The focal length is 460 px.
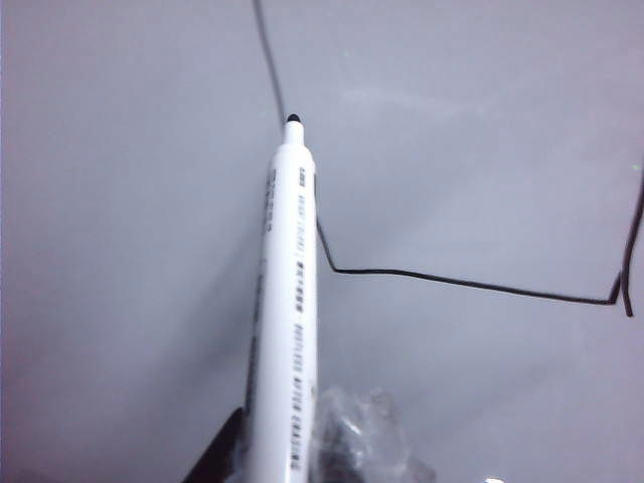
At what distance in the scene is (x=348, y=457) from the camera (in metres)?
0.086

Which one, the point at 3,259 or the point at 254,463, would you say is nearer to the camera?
the point at 254,463

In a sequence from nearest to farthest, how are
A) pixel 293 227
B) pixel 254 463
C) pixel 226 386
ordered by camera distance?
pixel 254 463 < pixel 293 227 < pixel 226 386

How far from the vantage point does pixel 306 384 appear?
95 mm

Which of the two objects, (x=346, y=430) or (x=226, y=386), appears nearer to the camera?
(x=346, y=430)

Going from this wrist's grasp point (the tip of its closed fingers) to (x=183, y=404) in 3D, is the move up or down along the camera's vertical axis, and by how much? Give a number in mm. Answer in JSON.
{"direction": "down", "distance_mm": 91}

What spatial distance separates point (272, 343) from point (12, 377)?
1.428 feet

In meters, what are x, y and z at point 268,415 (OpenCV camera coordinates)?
(-0.011, 0.034, 0.088)

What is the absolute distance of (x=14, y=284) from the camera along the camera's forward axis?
354mm

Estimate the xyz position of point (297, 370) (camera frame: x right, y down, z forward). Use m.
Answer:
(-0.006, 0.027, 0.096)

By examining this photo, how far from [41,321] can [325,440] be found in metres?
0.357

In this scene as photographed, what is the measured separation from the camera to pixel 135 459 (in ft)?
1.373

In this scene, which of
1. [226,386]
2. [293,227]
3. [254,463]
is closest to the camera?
[254,463]

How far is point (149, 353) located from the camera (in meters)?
0.345

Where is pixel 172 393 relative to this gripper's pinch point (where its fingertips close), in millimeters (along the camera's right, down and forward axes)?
(-112, 82, 261)

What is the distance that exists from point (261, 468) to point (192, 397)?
0.979ft

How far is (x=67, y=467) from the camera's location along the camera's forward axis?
473 millimetres

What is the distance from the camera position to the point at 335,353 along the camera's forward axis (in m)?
0.267

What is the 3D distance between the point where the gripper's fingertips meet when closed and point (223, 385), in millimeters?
260

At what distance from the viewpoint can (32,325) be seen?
369 millimetres

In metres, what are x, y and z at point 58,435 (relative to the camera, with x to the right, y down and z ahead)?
(-0.262, 0.190, 0.446)

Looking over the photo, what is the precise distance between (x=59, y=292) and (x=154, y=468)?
0.185 meters

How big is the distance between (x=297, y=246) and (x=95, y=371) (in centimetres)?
33.3

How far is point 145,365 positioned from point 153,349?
2.1cm

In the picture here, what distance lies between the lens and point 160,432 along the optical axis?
382mm

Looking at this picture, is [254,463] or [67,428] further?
[67,428]
